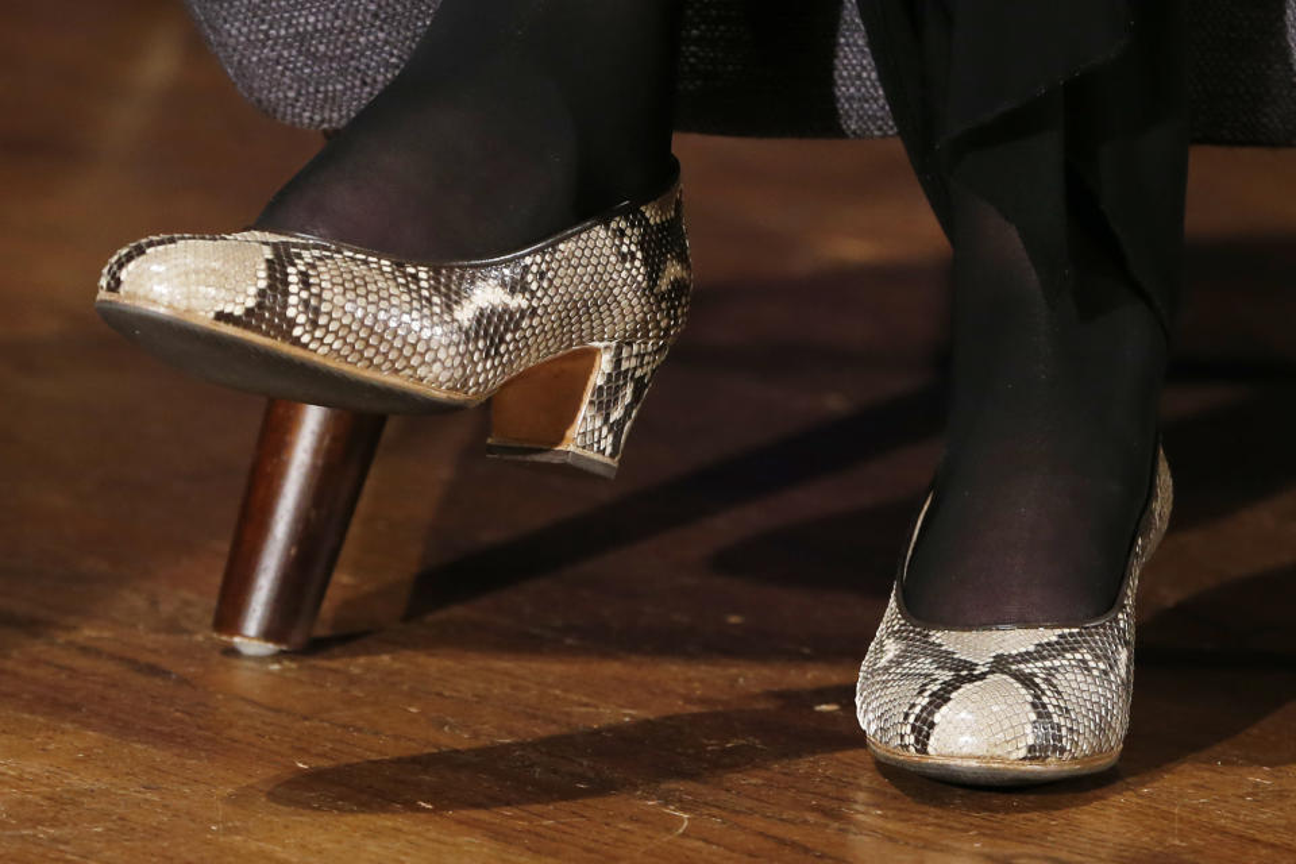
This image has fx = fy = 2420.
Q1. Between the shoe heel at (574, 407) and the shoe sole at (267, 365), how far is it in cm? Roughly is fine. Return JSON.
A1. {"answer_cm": 16}

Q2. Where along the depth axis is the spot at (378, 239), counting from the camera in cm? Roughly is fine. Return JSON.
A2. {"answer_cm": 91}

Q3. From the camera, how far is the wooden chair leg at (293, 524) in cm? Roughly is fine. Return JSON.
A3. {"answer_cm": 107}

